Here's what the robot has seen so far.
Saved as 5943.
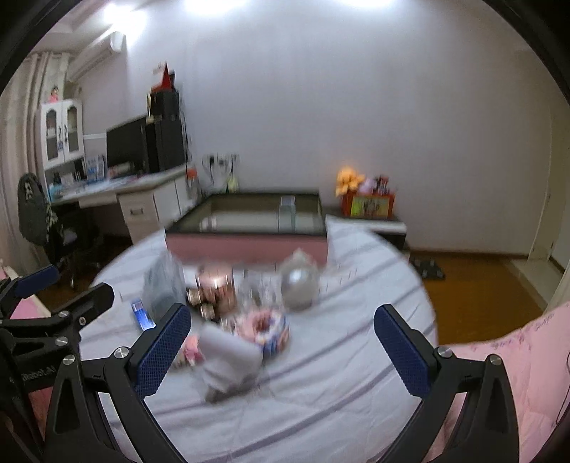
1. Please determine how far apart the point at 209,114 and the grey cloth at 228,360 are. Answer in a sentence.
The estimated distance from the grey cloth at 228,360 to the point at 209,114 is 155.6 cm.
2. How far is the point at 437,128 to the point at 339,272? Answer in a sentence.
distance from the point at 437,128 to the point at 339,272 is roughly 156.4 cm
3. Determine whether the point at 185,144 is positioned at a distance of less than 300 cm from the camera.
Yes.
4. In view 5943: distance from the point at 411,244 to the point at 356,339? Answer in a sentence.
The actual distance between the point at 411,244 and the point at 356,339 is close to 167.3 cm.
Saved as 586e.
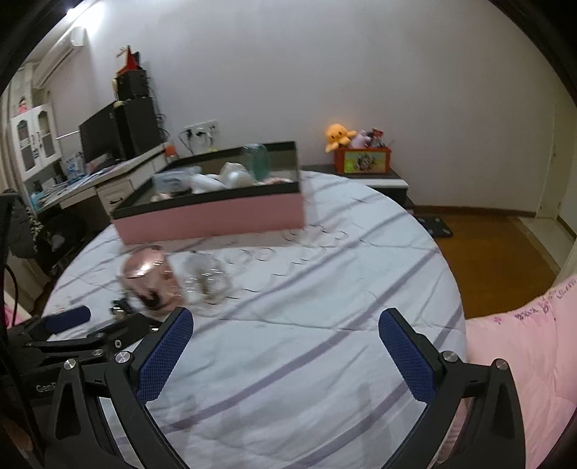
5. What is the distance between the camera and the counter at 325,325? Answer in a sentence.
Looking through the camera, the counter at 325,325 is about 15.0 cm away.
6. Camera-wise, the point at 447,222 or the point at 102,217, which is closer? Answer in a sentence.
Looking at the point at 447,222 and the point at 102,217, the camera sits closer to the point at 447,222.
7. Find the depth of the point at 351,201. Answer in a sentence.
Measured from the camera, the point at 351,201 is 29.1 cm away.
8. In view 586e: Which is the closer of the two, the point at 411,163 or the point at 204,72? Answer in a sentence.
Between the point at 411,163 and the point at 204,72, the lens is nearest to the point at 204,72.
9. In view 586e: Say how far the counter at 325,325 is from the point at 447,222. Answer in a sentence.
Between the counter at 325,325 and the point at 447,222, the distance is 176.6 cm.
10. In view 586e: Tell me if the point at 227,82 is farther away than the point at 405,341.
Yes.
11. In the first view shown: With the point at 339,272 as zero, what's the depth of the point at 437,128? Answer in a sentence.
The camera's distance to the point at 437,128 is greater than its distance to the point at 339,272 by 79.4 cm.
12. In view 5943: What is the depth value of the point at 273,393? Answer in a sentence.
The point at 273,393 sits 15.8 cm from the camera.
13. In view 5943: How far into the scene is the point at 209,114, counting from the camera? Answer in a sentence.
The depth of the point at 209,114 is 127.3 cm.
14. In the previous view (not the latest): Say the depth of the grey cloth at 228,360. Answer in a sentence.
The scene depth at the grey cloth at 228,360 is 15.5 cm.
